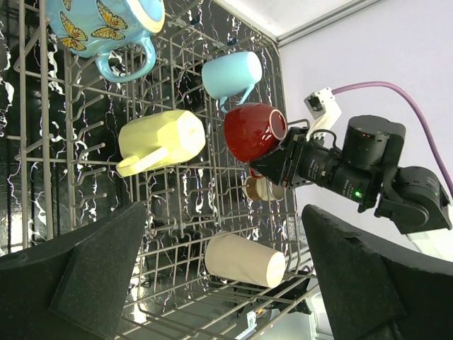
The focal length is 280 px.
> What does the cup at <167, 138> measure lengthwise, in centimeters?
12.7cm
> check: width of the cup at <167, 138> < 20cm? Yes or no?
Yes
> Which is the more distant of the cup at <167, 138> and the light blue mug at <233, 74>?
The light blue mug
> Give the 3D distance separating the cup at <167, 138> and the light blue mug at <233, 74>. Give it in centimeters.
24.3cm
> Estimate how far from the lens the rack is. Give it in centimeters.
57.9cm
